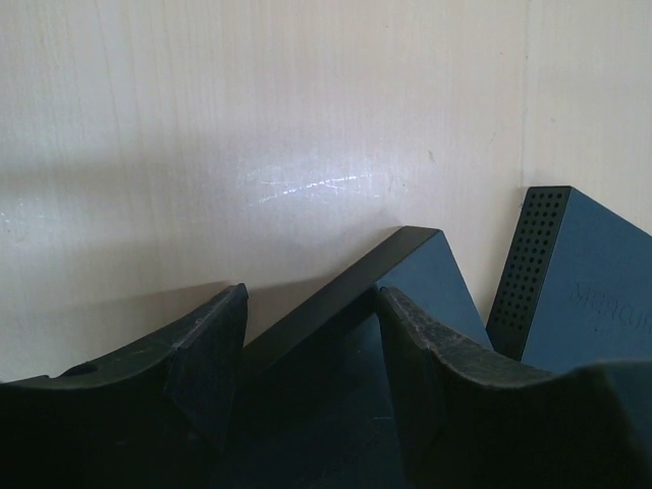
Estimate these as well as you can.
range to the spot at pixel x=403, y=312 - 11.2cm
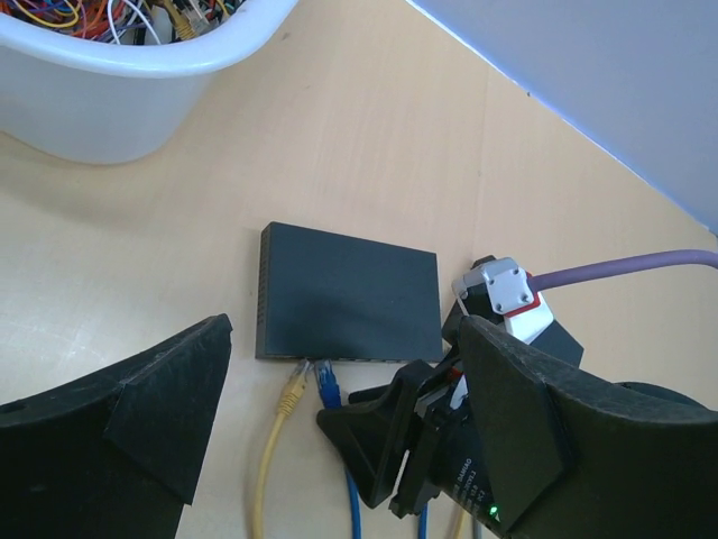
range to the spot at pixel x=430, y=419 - 22.5cm
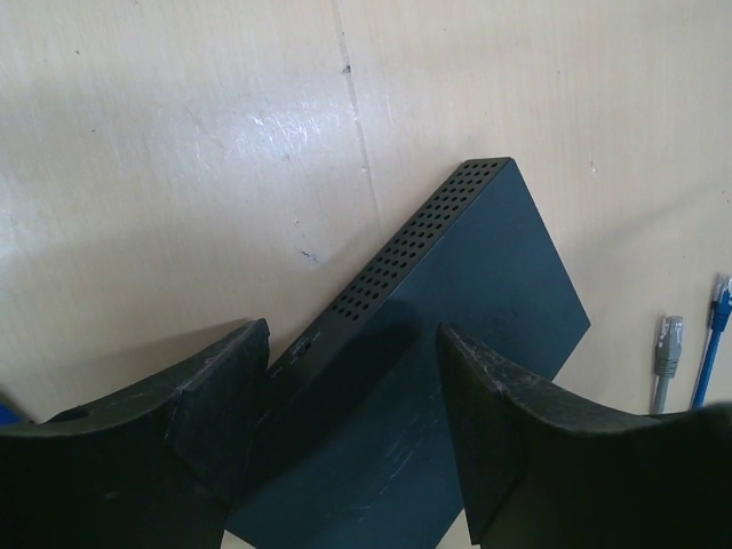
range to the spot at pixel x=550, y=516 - 6.5cm
